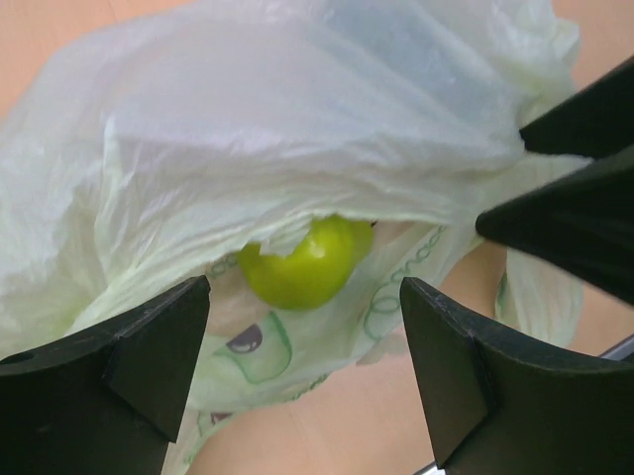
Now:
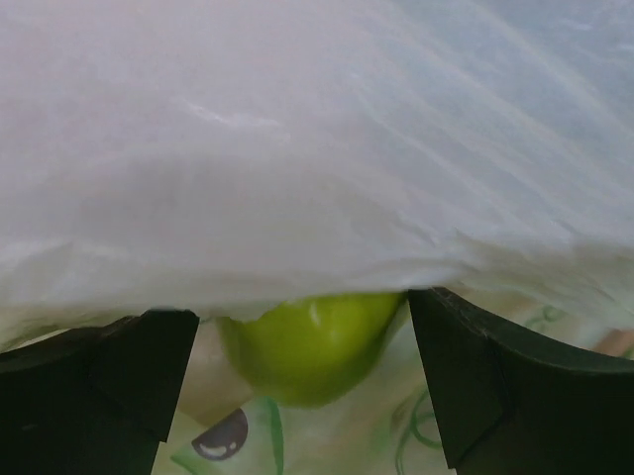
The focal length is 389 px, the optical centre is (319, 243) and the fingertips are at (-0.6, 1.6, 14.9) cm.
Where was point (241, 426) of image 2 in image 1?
[257, 332]
